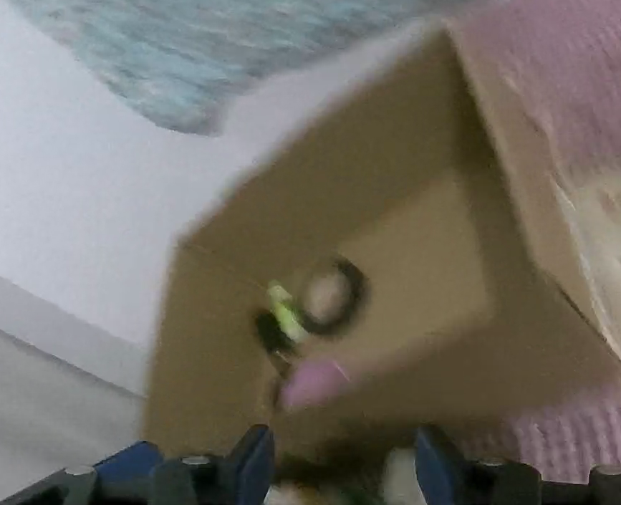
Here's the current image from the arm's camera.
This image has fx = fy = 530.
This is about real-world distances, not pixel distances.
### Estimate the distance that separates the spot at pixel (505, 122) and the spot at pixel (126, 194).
About 93.3 cm

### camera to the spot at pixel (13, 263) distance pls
About 83.3 cm

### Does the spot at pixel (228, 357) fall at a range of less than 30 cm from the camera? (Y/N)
N

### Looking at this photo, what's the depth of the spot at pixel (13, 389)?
About 103.3 cm

